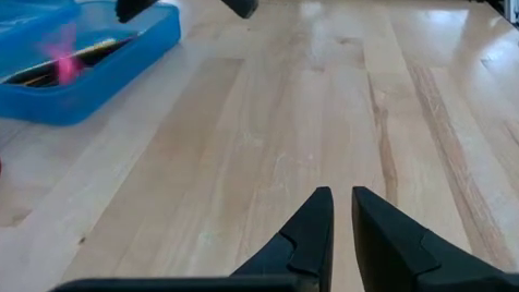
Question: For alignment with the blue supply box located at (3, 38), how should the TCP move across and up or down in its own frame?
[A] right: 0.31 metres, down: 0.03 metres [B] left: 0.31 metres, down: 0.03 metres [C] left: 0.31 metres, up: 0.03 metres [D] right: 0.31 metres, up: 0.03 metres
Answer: [C]

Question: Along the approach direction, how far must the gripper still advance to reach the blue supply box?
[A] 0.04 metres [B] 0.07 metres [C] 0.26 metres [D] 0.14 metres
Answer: [C]

